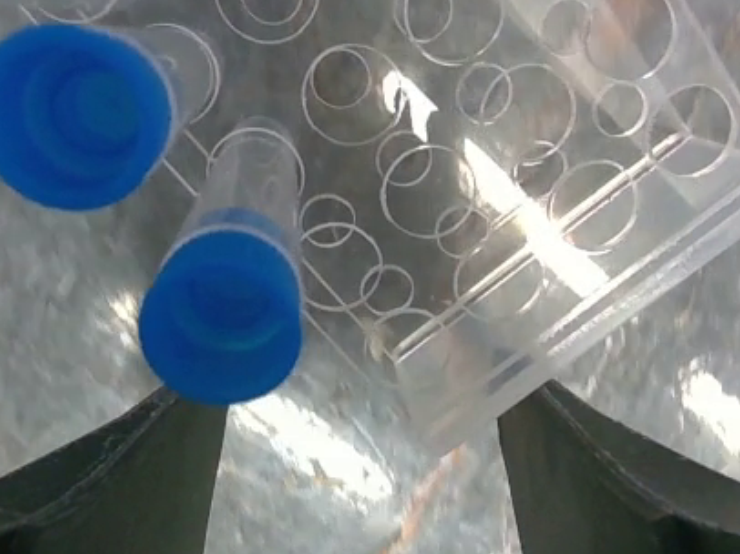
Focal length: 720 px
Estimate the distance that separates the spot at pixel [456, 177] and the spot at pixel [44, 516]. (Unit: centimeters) about 9.8 cm
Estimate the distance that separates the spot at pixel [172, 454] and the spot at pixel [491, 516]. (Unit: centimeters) about 9.1 cm
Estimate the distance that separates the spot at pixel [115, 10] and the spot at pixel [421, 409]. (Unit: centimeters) about 10.0 cm
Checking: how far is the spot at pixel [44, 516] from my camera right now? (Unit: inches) about 2.9 in
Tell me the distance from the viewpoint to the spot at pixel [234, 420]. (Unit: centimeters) about 15.6 cm
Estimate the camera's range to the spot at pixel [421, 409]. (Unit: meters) about 0.156 m
